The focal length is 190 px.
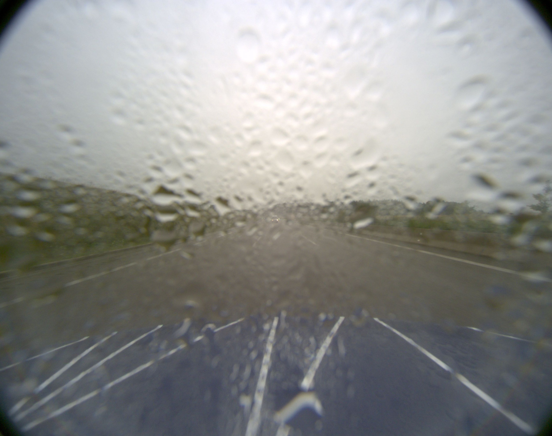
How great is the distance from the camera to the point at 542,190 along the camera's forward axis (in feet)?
79.3

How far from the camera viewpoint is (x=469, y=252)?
712 cm

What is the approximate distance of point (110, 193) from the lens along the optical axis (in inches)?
809

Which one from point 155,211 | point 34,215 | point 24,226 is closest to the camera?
point 24,226

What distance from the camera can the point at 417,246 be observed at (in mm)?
9592

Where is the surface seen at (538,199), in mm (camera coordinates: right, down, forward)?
(32420, -2607, 24080)

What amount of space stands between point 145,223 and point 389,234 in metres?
20.2

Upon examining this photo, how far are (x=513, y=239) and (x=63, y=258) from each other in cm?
1742

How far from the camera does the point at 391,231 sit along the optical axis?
12.2 meters

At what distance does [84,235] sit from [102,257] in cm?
482

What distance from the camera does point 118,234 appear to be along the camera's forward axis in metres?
14.6

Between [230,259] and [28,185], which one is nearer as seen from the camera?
[230,259]

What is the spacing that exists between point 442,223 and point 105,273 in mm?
14098

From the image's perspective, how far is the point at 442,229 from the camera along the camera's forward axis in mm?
8777

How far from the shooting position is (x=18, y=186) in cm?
1270

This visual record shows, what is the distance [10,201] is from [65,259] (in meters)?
6.32

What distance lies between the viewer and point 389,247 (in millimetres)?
9942

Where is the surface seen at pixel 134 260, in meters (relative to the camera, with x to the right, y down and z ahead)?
(-6.19, 1.77, 8.44)

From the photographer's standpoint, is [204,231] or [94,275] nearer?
[94,275]

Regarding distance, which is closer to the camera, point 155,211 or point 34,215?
point 34,215

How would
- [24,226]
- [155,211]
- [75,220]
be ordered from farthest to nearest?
[155,211] > [75,220] > [24,226]

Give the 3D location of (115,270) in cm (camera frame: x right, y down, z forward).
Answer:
(-558, 175, 669)

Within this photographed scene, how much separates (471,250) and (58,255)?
60.7 ft
